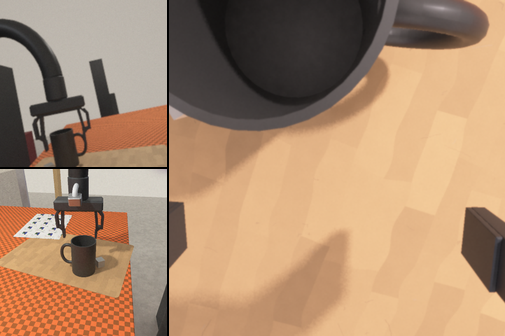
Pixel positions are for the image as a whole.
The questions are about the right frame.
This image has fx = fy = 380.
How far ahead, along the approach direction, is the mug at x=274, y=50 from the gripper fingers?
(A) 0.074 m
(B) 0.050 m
(A)
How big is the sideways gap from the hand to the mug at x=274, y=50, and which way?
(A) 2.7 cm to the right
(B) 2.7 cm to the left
(B)
